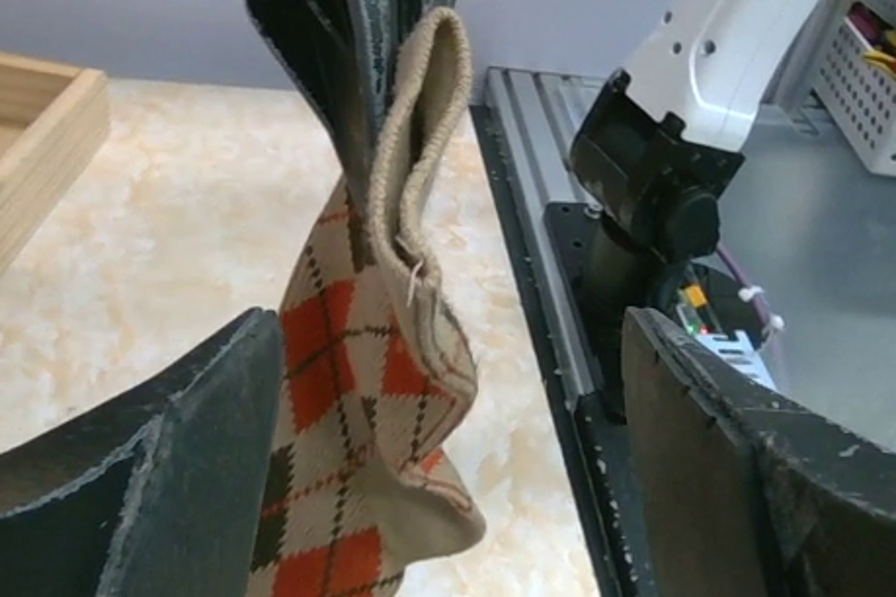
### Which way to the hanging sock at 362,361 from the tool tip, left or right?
left

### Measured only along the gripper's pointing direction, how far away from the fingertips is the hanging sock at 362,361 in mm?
29 mm

